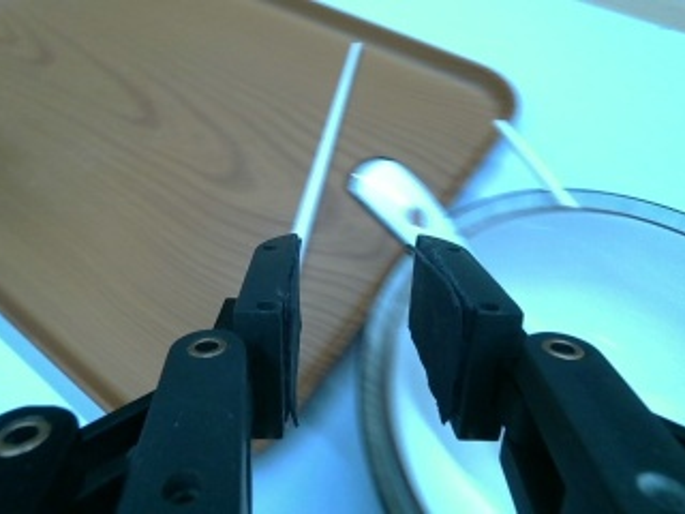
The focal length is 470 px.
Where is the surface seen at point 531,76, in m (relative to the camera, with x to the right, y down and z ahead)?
(0.118, -0.113, 0.296)

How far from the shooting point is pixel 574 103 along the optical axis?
28.3 centimetres

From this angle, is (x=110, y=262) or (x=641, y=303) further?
(x=110, y=262)

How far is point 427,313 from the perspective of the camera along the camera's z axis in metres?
0.09

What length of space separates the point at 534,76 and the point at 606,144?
65 mm

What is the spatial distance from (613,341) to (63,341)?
0.685ft

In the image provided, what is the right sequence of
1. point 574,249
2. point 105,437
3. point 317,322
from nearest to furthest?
point 105,437, point 574,249, point 317,322

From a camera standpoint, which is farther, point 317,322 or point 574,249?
point 317,322

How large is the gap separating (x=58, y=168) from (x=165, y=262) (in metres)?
0.09

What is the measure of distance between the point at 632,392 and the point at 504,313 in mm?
19

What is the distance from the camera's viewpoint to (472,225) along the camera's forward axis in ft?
0.46

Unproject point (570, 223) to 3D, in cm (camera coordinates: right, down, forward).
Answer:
(6.8, -1.0, 14.3)

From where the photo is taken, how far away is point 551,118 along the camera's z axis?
0.904 ft

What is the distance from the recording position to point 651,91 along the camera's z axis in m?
0.29

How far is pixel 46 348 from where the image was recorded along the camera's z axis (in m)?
0.18

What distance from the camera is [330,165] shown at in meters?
0.24

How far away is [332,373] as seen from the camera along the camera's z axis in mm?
187

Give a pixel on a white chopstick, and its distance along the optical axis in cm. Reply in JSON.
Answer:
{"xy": [324, 161], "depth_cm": 24.7}
